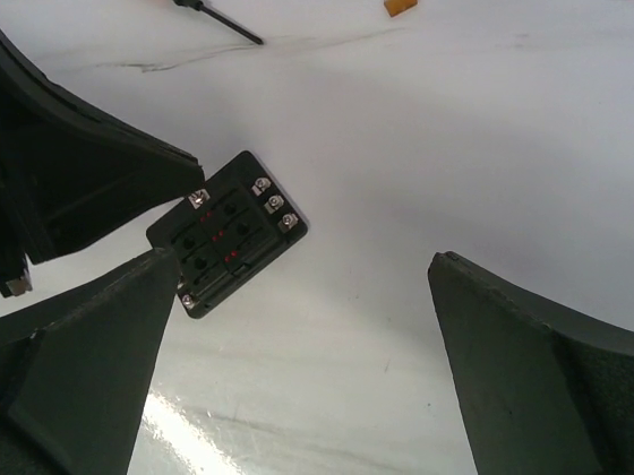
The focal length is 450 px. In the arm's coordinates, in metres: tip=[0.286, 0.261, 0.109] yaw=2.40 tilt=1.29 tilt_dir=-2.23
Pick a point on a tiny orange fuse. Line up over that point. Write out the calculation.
Tiny orange fuse: pixel (397, 2)
Going straight down, the gripper lands at: (354, 308)
Error right in the picture ≈ 0.039 m
Error up in the picture ≈ 0.192 m
Picture right, in the arm's axes = (cos(yaw), sin(yaw)) = (cos(2.40), sin(2.40)) = (-0.737, 0.675)
Picture up, in the arm's axes = (-sin(yaw), cos(yaw)) = (-0.675, -0.737)
Move = error right × picture right + error up × picture up = 0.039 × (-0.737, 0.675) + 0.192 × (-0.675, -0.737) = (-0.158, -0.115) m
New position = tip + move = (0.286, 0.261) + (-0.158, -0.115) = (0.128, 0.146) m
Distance to move = √((-0.158)² + (-0.115)²) = 0.195 m
Already lined up (within 0.02 m)? 0.195 ≥ 0.02, so no
